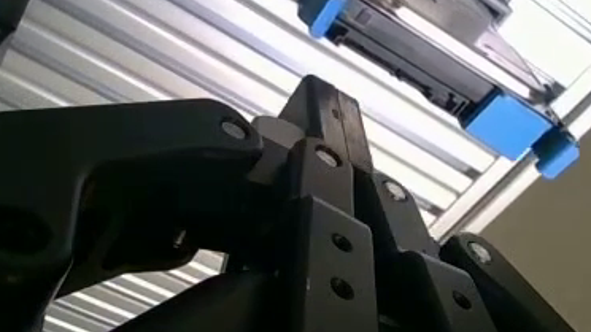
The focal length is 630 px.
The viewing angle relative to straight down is 36°.
